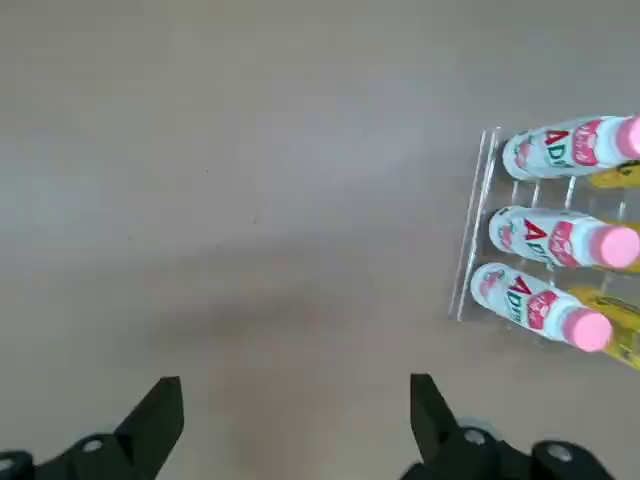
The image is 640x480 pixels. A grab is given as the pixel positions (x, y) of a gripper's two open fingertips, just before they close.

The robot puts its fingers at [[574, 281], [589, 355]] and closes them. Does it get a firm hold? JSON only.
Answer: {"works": true}

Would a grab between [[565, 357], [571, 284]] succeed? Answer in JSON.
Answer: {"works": true}

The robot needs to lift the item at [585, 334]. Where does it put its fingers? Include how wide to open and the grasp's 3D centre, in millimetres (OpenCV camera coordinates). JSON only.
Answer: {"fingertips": [[562, 357], [572, 283]], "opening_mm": 81, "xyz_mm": [258, 83, 403]}

